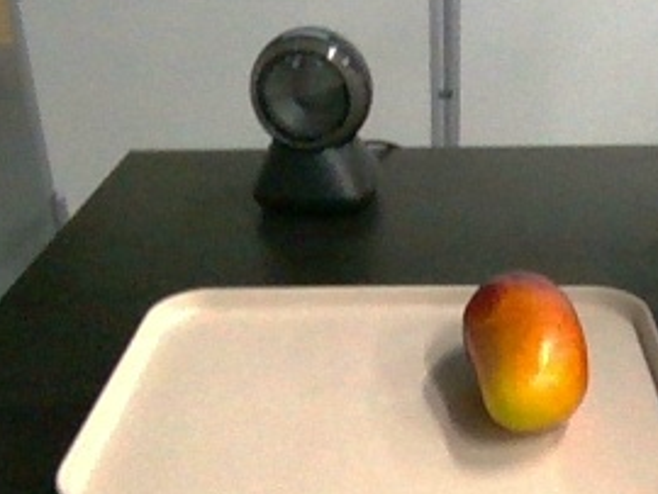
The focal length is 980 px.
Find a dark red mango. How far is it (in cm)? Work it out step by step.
Location: (527, 351)
Opposite edges: (474, 370), (584, 333)
Apparent size = sqrt((584 - 474)**2 + (370 - 333)**2) = 116 px
Physical size ~ 5.7 cm
Depth = focal length * physical size / apparent size = 980 * 5.7 / 116 = 48.2 cm
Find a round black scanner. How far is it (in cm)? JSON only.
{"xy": [315, 113], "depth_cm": 73.2}
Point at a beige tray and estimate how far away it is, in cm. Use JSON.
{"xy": [274, 431], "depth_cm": 49.7}
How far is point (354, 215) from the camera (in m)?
0.752
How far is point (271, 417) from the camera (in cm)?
50.9
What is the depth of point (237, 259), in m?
0.687
